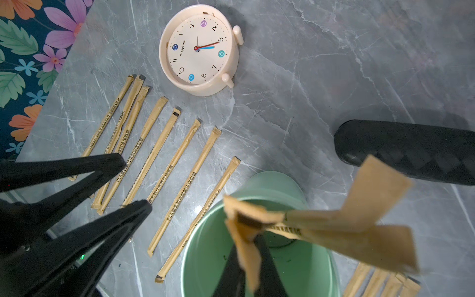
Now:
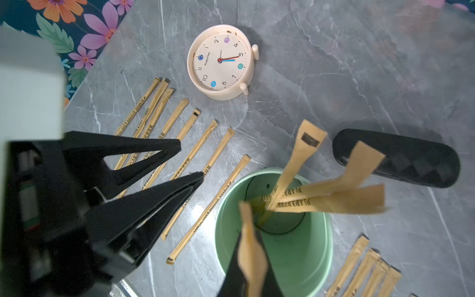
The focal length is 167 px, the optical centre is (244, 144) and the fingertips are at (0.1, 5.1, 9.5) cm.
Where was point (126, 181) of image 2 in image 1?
[46, 218]
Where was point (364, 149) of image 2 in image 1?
[379, 169]
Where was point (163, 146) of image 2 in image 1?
[94, 166]
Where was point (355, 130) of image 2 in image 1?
[360, 120]
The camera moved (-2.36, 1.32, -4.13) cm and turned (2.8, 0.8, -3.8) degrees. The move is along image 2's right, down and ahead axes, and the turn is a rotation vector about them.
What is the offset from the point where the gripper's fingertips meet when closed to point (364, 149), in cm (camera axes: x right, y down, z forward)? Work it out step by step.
Same point in image 1: (379, 169)
Lens distortion: small
Corrected for the turn = (379, 169) rotated by (-2.8, -0.8, 3.8) degrees = (374, 186)
Shift in y = 186 - 149 = 37 px
Pixels from centre = 186 - 144 = 42 px
Depth = (focal length * move down - pixels from centre * move ahead) / shift = (167 * 1.32 - 42 * (-4.13)) / 37 = (220.44 - (-173.46)) / 37 = 393.9 / 37 = 10.6 cm
Right of the camera = (x - centre x) * depth / focal length = (364 - 244) * 10.6 / 167 = 7.6 cm
Down from the camera = (y - centre y) * depth / focal length = (149 - 144) * 10.6 / 167 = 0.3 cm
Offset = (right, down, depth) - fingertips = (7.6, 0.3, 10.6) - (0.1, 5.1, 9.5) = (7.5, -4.8, 1.1) cm
If I closed now, would that point be between the fingertips? no
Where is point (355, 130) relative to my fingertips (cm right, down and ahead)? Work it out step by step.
Same point in image 1: (360, 120)
Lens distortion: small
Corrected for the turn = (360, 120) rotated by (-2.8, -0.8, 3.8) degrees = (357, 136)
Shift in y = 136 - 130 = 6 px, too small to triangulate
Estimated depth: about 26.1 cm
Right of the camera: about 17.2 cm
Down from the camera: about -2.1 cm
Offset = (right, down, depth) - fingertips = (17.2, -2.1, 26.1) - (0.1, 5.1, 9.5) = (17.1, -7.2, 16.6) cm
If I closed now, would that point be between the fingertips? no
